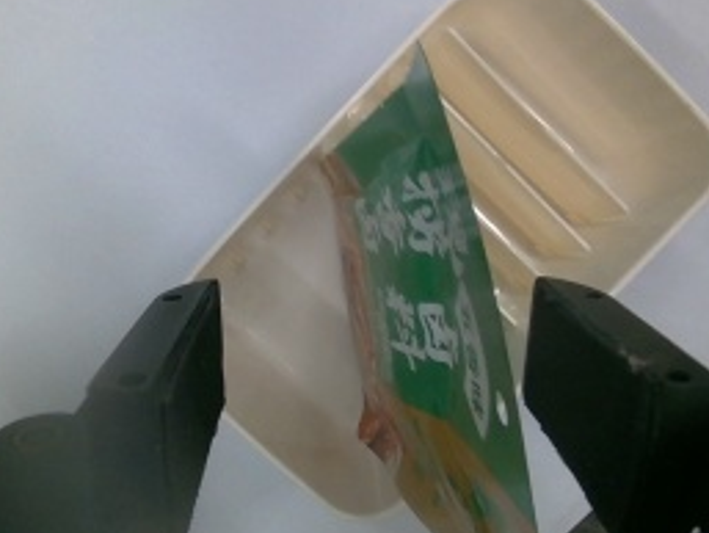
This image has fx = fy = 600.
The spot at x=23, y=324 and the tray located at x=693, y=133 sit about 361 mm from each other.
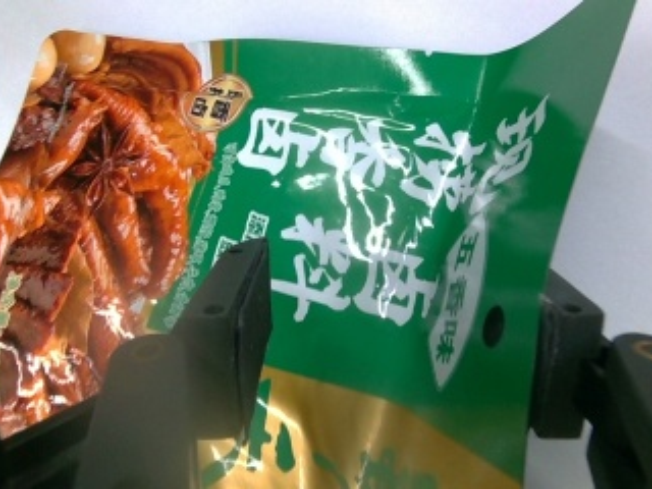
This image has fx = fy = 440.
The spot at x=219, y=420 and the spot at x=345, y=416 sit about 49 mm from each other.
